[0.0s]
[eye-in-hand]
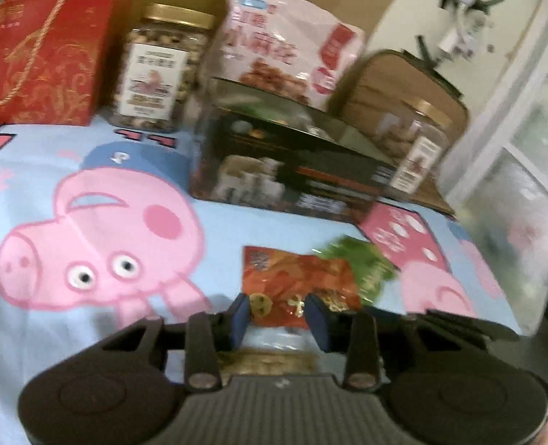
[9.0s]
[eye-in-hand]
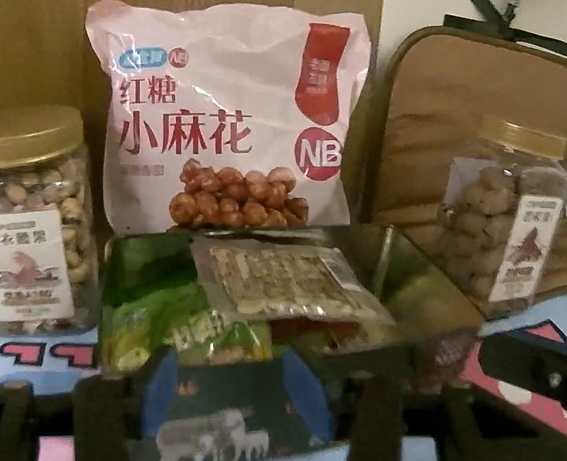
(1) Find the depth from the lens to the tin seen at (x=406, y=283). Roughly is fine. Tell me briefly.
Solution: Estimated at 11 in.
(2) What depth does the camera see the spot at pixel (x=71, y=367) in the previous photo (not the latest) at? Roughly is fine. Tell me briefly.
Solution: About 2 in.
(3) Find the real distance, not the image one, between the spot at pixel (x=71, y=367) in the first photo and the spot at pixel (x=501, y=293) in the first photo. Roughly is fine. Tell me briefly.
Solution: Estimated: 24 in.
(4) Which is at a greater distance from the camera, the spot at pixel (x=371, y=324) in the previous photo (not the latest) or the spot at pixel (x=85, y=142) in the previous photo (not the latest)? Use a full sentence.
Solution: The spot at pixel (x=85, y=142) in the previous photo (not the latest) sits farther back.
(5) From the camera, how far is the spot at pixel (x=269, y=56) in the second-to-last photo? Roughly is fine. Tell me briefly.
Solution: It's roughly 12 in from the lens.
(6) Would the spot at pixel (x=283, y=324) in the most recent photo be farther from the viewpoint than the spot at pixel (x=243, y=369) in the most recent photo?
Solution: Yes.
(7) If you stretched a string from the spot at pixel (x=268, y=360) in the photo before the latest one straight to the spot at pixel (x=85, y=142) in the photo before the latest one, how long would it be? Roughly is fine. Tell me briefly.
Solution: The distance is about 10 in.
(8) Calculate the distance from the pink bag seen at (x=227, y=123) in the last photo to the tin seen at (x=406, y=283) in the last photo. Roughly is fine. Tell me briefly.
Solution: It's about 6 in.
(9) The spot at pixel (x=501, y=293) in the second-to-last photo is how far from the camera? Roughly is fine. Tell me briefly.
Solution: It's roughly 15 in from the lens.
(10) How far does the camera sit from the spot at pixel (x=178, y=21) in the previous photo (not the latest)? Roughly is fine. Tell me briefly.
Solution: Close to 8 in.
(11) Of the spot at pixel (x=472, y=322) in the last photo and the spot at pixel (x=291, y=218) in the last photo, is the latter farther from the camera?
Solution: Yes.
